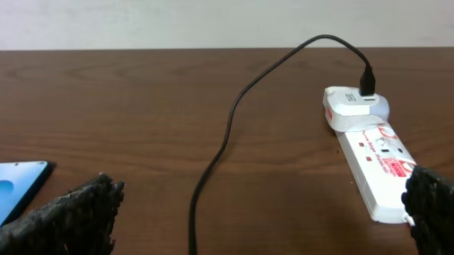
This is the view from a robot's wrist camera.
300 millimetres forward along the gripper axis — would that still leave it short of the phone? no
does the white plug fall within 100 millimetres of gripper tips no
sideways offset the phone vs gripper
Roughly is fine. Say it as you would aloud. two hundred fifty-seven millimetres left
